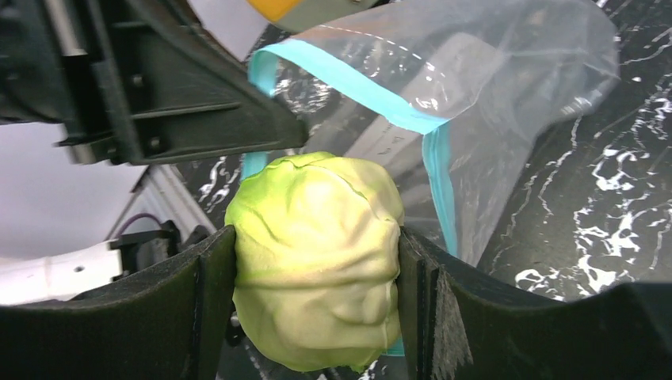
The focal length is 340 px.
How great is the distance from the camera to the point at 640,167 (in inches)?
11.53

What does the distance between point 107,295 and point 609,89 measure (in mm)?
412

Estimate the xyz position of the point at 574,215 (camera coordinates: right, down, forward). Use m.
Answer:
(0.215, 0.020, 0.307)

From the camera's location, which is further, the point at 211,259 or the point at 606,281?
the point at 606,281

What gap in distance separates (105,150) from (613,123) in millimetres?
394

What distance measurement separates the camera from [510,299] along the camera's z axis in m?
0.067

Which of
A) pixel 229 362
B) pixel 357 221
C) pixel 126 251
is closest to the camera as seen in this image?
pixel 357 221

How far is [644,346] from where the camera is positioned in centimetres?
3.5

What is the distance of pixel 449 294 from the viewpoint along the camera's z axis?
0.261ft

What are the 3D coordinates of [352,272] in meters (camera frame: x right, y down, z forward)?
(0.005, 0.027, 0.117)

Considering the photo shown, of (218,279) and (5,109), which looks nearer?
(218,279)

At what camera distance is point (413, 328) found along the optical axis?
0.112 metres

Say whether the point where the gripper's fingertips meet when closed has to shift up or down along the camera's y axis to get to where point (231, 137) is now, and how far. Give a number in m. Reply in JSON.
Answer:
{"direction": "up", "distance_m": 0.045}

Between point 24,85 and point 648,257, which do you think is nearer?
point 24,85

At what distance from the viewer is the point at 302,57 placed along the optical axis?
0.471ft

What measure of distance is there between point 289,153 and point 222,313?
0.288 ft

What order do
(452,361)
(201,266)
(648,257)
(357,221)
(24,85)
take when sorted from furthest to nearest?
(648,257) → (24,85) → (357,221) → (201,266) → (452,361)

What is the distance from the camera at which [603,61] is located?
1.049 feet

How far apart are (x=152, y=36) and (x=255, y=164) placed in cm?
7.3

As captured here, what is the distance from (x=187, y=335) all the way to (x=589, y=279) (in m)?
0.325

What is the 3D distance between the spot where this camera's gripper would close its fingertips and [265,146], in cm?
5.4

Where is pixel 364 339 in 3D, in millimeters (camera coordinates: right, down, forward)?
(10, 53, 124)

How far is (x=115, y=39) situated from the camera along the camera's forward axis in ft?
0.473

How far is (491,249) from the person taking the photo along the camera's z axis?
33.3 cm

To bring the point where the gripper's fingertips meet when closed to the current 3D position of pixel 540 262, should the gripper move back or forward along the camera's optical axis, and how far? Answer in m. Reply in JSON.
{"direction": "forward", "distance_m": 0.161}

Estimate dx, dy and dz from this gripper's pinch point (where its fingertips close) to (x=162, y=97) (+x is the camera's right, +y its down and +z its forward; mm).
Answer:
(-74, -63, 13)

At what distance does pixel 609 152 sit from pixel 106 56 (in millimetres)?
381
